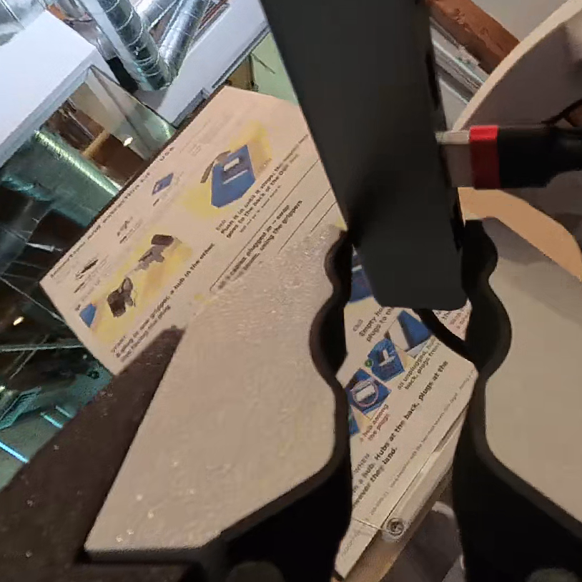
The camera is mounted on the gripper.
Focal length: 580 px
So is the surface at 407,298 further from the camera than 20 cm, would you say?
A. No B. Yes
A. No
